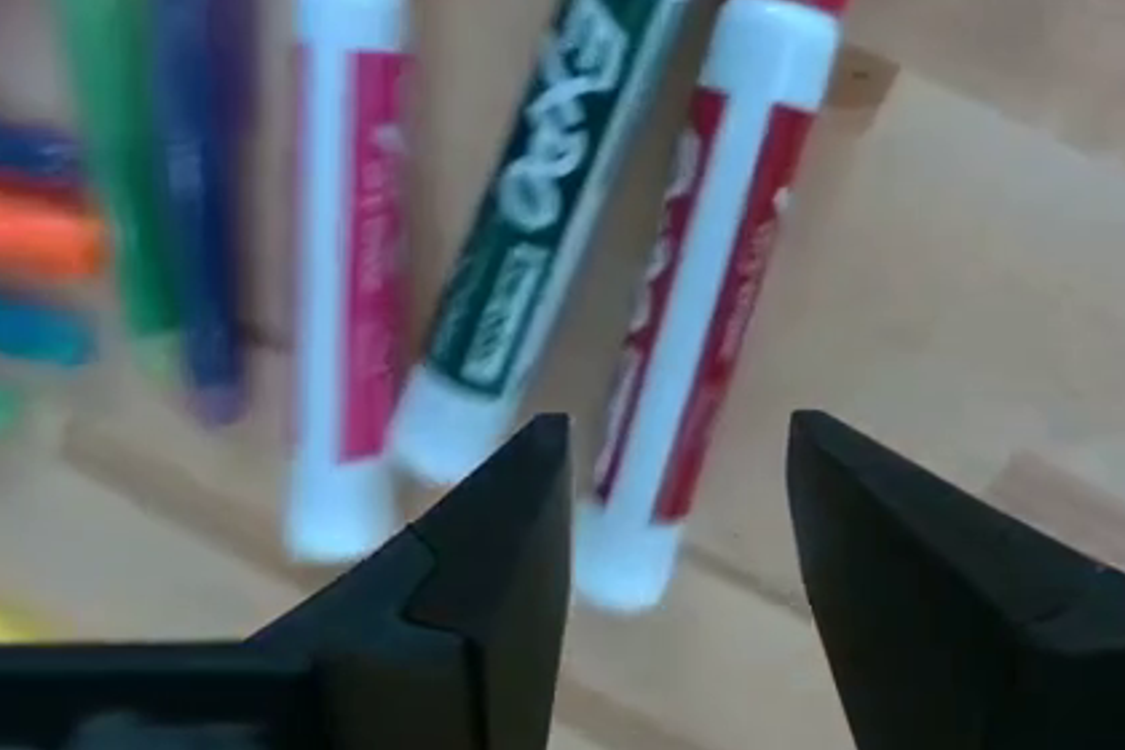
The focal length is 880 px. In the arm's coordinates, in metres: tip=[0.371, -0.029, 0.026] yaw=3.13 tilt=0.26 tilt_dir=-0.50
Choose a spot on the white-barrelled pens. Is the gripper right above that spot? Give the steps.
White-barrelled pens: pixel (687, 344)
Spot straight below the gripper: (725, 385)
Error right in the picture ≈ -0.006 m
Error up in the picture ≈ 0.006 m
Picture right, in the arm's axes = (cos(yaw), sin(yaw)) = (cos(3.13), sin(3.13)) = (-1.000, 0.012)
Picture up, in the arm's axes = (-sin(yaw), cos(yaw)) = (-0.012, -1.000)
Move = error right × picture right + error up × picture up = -0.006 × (-1.000, 0.012) + 0.006 × (-0.012, -1.000) = (0.006, -0.006) m
New position = tip + move = (0.371, -0.029) + (0.006, -0.006) = (0.377, -0.035) m
Distance to move = √(0.006² + (-0.006)²) = 0.008 m
Lined up (within 0.02 m)? 0.008 < 0.02, so yes
